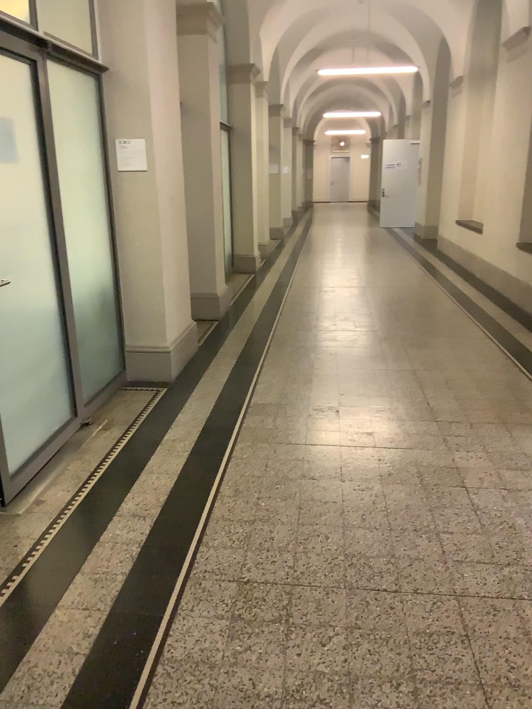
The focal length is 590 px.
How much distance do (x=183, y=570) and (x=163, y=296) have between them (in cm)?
247

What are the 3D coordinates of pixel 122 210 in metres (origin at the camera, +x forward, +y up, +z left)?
(4.21, 0.97, 1.02)

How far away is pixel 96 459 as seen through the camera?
322 centimetres

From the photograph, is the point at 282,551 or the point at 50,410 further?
the point at 50,410

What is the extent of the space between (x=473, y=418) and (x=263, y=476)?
151 cm

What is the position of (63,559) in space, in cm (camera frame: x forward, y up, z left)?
(238, -86, 81)

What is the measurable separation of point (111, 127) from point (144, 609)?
3.20m

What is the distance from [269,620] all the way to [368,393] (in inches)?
89.7

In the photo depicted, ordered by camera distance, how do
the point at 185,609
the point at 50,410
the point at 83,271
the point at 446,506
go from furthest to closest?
the point at 83,271, the point at 50,410, the point at 446,506, the point at 185,609

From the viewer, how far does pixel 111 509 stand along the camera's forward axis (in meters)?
2.74

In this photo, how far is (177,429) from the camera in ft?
11.9

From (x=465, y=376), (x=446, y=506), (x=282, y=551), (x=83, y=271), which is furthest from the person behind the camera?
(x=465, y=376)

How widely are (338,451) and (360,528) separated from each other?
757mm

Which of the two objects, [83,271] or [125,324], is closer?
[83,271]

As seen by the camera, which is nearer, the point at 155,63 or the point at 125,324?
the point at 155,63

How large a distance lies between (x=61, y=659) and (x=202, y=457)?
57.7 inches

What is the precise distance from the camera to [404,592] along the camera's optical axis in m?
2.17

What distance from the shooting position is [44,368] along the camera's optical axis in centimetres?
318

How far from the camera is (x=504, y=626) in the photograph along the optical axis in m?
2.02

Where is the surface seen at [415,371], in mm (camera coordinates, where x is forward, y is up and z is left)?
(4539, -188, -1162)

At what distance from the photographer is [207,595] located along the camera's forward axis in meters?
2.17

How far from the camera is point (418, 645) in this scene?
1.94 m

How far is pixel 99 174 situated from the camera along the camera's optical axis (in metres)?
4.14
